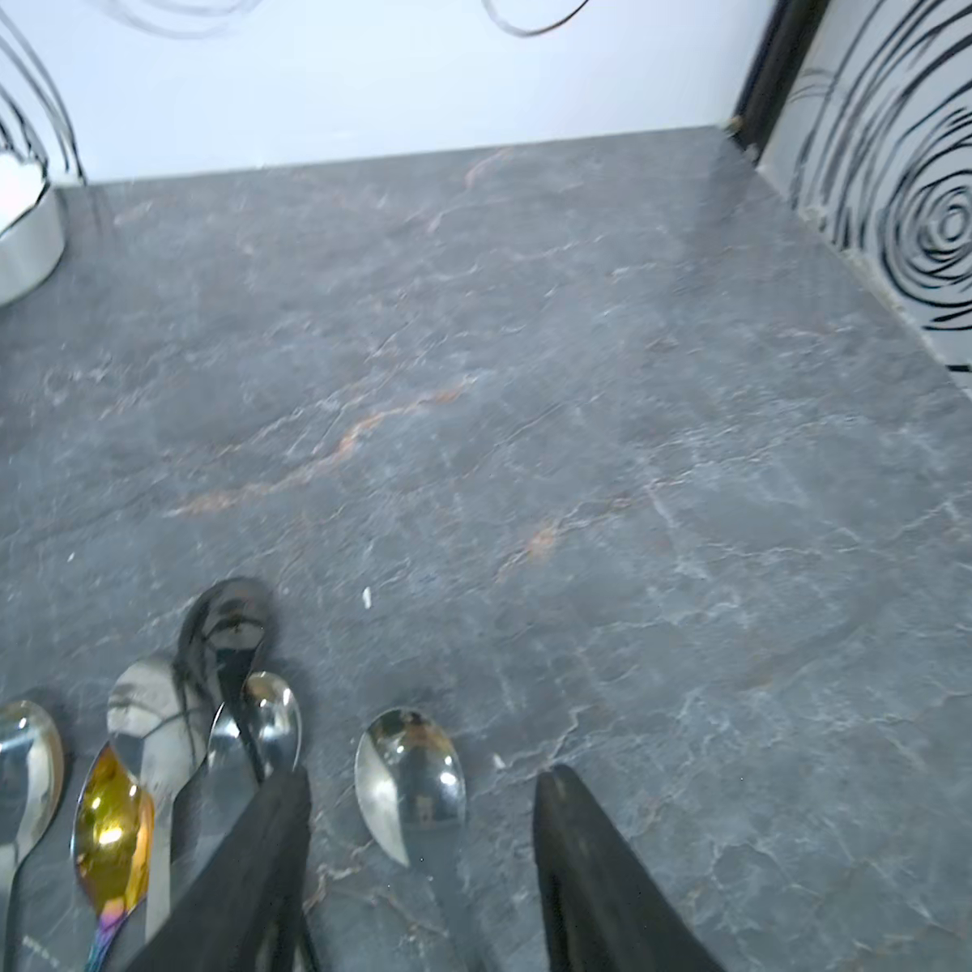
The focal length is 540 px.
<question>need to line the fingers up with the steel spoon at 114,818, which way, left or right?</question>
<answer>left</answer>
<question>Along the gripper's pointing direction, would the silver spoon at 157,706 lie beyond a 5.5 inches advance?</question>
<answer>no</answer>
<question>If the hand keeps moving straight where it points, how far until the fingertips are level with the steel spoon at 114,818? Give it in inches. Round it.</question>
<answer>2 inches</answer>
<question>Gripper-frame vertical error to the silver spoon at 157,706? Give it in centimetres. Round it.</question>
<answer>down by 8 centimetres</answer>
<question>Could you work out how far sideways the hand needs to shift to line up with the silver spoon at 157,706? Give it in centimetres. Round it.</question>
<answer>left by 11 centimetres</answer>
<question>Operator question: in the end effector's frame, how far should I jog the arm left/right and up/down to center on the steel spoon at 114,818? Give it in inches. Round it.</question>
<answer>left by 4 inches; down by 4 inches</answer>
